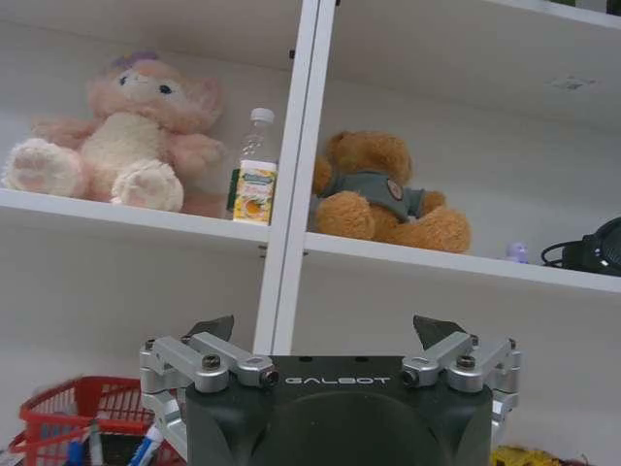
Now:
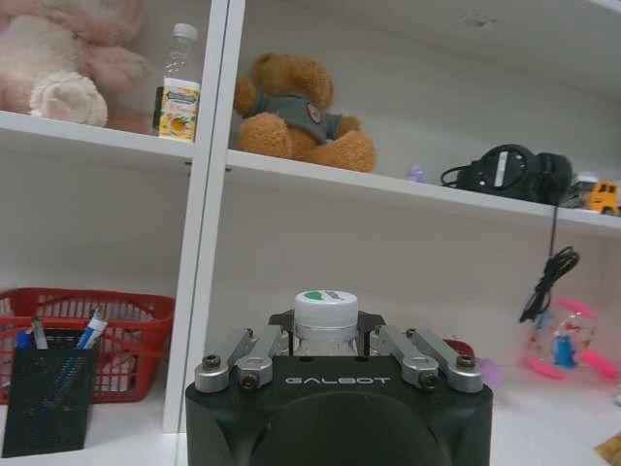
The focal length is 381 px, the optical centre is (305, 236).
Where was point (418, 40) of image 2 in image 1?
[500, 109]
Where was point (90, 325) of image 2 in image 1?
[149, 434]
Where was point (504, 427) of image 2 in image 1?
out of view
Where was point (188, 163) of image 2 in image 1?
[263, 247]
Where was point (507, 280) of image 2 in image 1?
out of view
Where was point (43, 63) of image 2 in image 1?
[128, 153]
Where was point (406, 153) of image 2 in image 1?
[496, 228]
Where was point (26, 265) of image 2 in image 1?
[95, 351]
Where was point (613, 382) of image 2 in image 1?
out of view
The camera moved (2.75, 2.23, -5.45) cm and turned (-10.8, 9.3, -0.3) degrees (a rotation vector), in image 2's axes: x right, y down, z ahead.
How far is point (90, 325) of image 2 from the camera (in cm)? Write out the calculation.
Same point in image 1: (149, 434)
Lens distortion: small
Corrected for the turn = (149, 434) rotated by (10.8, -9.3, 0.3) degrees = (86, 361)
Shift in y = 361 - 325 = 36 px
Pixels from centre = 361 - 236 = 125 px
Depth = (focal length * move down - pixels from centre * move ahead) / shift = (381 * 2.23 - 125 * (-5.45)) / 36 = (849.63 - (-681.25)) / 36 = 1530.88 / 36 = 42.5 cm
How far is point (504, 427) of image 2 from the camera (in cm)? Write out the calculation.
Same point in image 1: out of view, so can't triangulate
Depth ~ 58.1 cm
